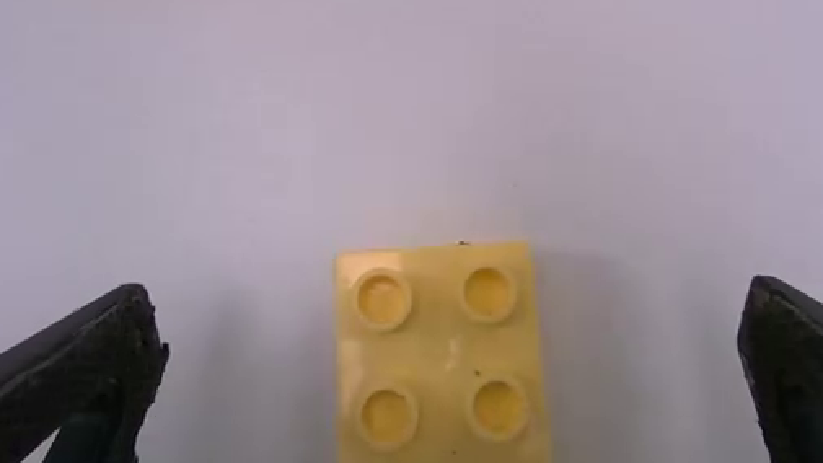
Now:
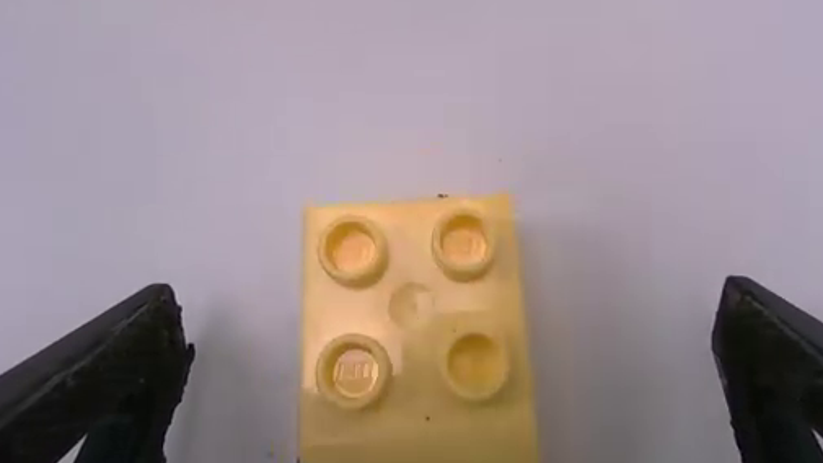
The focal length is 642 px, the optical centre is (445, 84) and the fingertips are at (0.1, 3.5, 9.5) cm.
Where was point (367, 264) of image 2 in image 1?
[397, 315]
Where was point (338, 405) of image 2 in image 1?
[373, 448]
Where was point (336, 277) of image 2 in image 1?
[368, 327]
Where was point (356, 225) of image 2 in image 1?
[386, 278]
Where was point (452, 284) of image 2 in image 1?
[476, 333]
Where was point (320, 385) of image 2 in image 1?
[356, 429]
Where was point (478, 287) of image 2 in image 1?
[500, 336]
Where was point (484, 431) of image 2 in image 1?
[507, 461]
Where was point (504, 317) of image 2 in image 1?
[525, 364]
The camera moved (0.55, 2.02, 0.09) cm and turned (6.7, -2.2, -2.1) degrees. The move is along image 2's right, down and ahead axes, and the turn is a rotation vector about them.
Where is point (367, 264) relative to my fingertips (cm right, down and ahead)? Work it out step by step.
Same point in image 1: (397, 315)
Lens distortion: small
With the camera's turn undone = (397, 315) rotated by (-6.7, 2.2, 2.1) degrees = (410, 402)
Disparity in y = 402 - 264 = 138 px
Pixels from centre = 402 - 84 = 318 px
Depth = (focal length · move down - pixels from centre · move ahead) / disparity = (642 · 2.02 - 318 · 0.09) / 138 = (1296.84 - 28.62) / 138 = 1268.22 / 138 = 9.2 cm
Right of the camera = (x - centre x) · depth / focal length = (367 - 445) · 9.2 / 642 = -1.1 cm
Down from the camera = (y - centre y) · depth / focal length = (264 - 84) · 9.2 / 642 = 2.6 cm
Offset = (right, down, depth) - fingertips = (-1.1, 2.6, 9.2) - (0.1, 3.5, 9.5) = (-1.2, -0.9, -0.3) cm
Between the fingers? yes
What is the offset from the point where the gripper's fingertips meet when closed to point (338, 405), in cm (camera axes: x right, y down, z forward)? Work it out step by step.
Same point in image 1: (373, 448)
Lens distortion: small
With the camera's turn undone = (373, 448) rotated by (-6.7, 2.2, 2.1) degrees = (378, 550)
Disparity in y = 550 - 405 = 145 px
Pixels from centre = 550 - 84 = 466 px
Depth = (focal length · move down - pixels from centre · move ahead) / disparity = (642 · 2.02 - 466 · 0.09) / 145 = (1296.84 - 41.94) / 145 = 1254.9 / 145 = 8.7 cm
Right of the camera = (x - centre x) · depth / focal length = (338 - 445) · 8.7 / 642 = -1.4 cm
Down from the camera = (y - centre y) · depth / focal length = (405 - 84) · 8.7 / 642 = 4.3 cm
Offset = (right, down, depth) - fingertips = (-1.4, 4.3, 8.7) - (0.1, 3.5, 9.5) = (-1.5, 0.8, -0.8) cm
Between the fingers? yes
